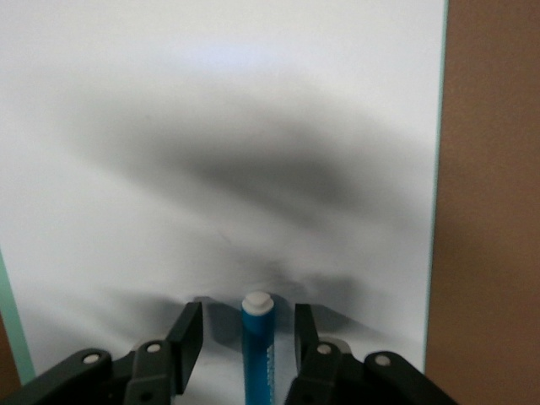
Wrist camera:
Input: Find the real distance, not the image one, between the blue marker at pixel <256, 350> and pixel <105, 99>.
Output: The blue marker at pixel <256, 350> and pixel <105, 99> sit about 13.3 cm from each other.
Input: dist pixel <527, 254> to pixel <468, 301>?
Output: Pixel <527, 254> and pixel <468, 301> are 3.5 cm apart.
Input: Tell me which of pixel <468, 301> and pixel <247, 71> sits nearer to the lens.
Output: Of pixel <247, 71> and pixel <468, 301>, the one nearer the lens is pixel <247, 71>.
Input: Depth estimate for the blue marker at pixel <256, 350>, please.
Output: Seen from the camera, the blue marker at pixel <256, 350> lies at a depth of 15.3 cm.
